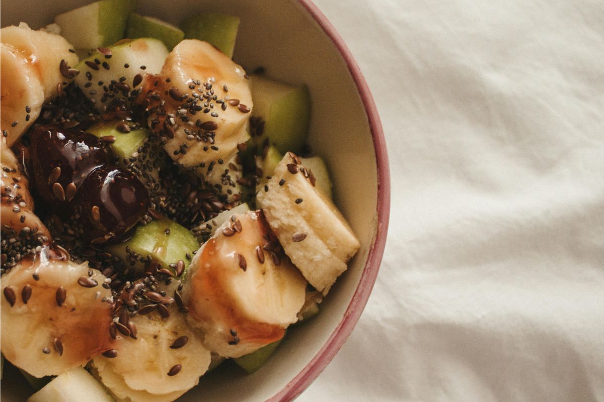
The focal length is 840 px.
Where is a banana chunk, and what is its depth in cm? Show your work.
Position in the image: (242, 288)
Endpoints: (238, 357), (250, 211)
Apparent size = sqrt((250 - 238)**2 + (357 - 211)**2) = 146 px
Real size ~ 3.9 cm
Distance = focal length * real size / apparent size = 840 * 3.9 / 146 = 22.4 cm
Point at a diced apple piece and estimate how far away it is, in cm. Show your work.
Position in the image: (120, 68)
Endpoints: (82, 90), (164, 45)
Apparent size = sqrt((164 - 82)**2 + (90 - 45)**2) = 94 px
Real size ~ 2.6 cm
Distance = focal length * real size / apparent size = 840 * 2.6 / 94 = 23.2 cm
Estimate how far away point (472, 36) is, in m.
0.30
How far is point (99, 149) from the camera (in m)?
0.22
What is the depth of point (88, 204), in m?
0.22
